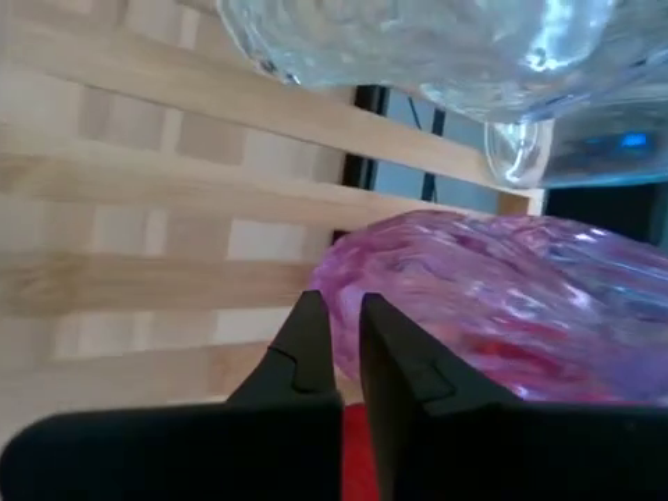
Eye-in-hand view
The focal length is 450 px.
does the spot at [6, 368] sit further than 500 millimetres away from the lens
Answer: no
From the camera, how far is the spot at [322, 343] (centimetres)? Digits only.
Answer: 7.7
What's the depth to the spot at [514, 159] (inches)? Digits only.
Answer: 8.9
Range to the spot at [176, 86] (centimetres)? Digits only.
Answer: 11.0
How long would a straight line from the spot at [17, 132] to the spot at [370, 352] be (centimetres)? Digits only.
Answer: 8.7
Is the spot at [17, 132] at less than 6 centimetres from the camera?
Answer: no
